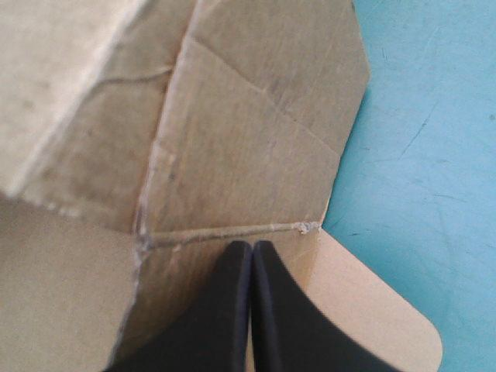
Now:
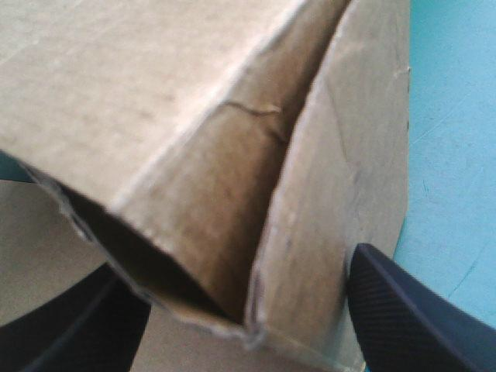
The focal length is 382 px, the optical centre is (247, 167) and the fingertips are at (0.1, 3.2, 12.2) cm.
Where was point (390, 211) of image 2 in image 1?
[339, 91]
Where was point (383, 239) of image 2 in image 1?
[331, 118]
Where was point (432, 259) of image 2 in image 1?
[388, 122]
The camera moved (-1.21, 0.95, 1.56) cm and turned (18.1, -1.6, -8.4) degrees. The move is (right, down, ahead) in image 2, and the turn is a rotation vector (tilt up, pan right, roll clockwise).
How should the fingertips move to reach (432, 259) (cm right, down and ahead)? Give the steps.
Same point in image 1: (388, 122)
Lens distortion: small
Without the rotation = (388, 122) rotated by (-18.1, 1.6, 8.4) degrees = (400, 267)
Shift in x = 400 - 432 = -32 px
Pixels from centre = 400 - 247 = 153 px
Depth = (focal length × move right - pixels from centre × move ahead) / shift = (382 × (-1.21) - 153 × 1.56) / (-32) = (-462.22 - 238.68) / (-32) = -700.9 / (-32) = 21.9 cm
Right of the camera = (x - centre x) × depth / focal length = (432 - 247) × 21.9 / 382 = 10.6 cm
Down from the camera = (y - centre y) × depth / focal length = (259 - 167) × 21.9 / 382 = 5.3 cm
From the fingertips = (right, down, depth) - fingertips = (10.6, 5.3, 21.9) - (0.1, 3.2, 12.2) = (10.5, 2.1, 9.7) cm
Between the fingers? no
